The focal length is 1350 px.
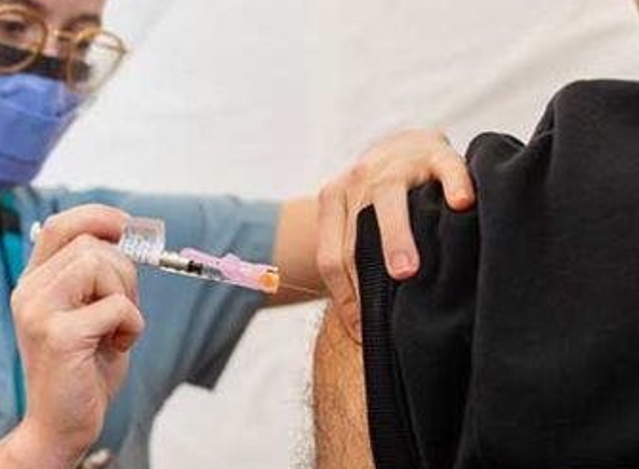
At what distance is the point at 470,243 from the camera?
0.87m

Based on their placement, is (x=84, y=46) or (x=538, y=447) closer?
(x=538, y=447)

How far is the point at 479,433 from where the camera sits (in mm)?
813

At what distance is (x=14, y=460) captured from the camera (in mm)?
1148

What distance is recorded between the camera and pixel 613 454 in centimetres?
78

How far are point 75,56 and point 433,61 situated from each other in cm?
75

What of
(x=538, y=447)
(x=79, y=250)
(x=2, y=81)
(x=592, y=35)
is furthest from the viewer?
(x=592, y=35)

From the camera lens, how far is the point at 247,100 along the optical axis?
7.56 feet

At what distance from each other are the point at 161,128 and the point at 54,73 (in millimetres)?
800

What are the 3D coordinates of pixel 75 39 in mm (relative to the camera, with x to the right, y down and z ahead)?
(-279, -223, 1532)

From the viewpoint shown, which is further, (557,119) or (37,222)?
(37,222)

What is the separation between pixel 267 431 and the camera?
225 centimetres

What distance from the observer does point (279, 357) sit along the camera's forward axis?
7.36ft

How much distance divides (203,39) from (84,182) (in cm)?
32

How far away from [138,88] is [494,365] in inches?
62.3

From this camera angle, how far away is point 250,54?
2.30 meters

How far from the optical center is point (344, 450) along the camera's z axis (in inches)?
37.4

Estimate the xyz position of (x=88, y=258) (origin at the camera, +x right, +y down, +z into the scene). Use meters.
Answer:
(-0.19, 0.02, 1.13)

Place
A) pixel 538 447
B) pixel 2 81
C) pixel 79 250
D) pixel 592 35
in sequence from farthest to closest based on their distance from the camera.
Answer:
pixel 592 35 → pixel 2 81 → pixel 79 250 → pixel 538 447

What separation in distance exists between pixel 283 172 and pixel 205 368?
2.15ft

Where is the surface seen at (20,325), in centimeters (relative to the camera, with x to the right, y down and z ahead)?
(-25, 8, 113)

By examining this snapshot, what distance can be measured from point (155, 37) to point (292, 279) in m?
0.75

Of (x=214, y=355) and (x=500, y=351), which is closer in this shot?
(x=500, y=351)
